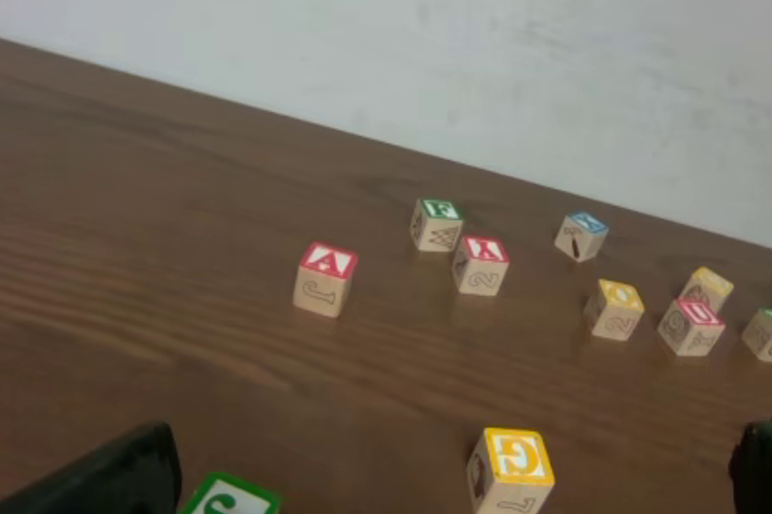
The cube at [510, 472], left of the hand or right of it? Right
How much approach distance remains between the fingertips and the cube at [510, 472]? 0.128 m
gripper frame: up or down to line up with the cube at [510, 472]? Down
